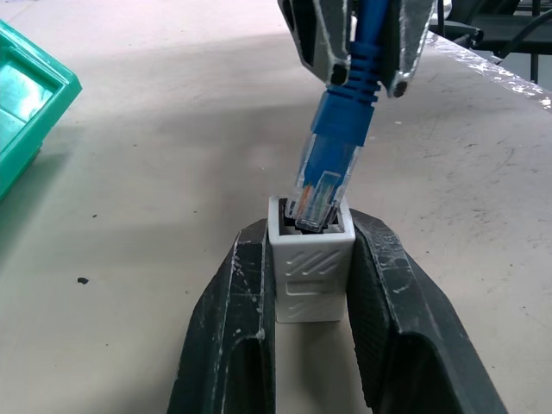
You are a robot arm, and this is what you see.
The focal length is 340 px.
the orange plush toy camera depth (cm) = Not in this picture.
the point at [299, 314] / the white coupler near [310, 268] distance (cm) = 1.8
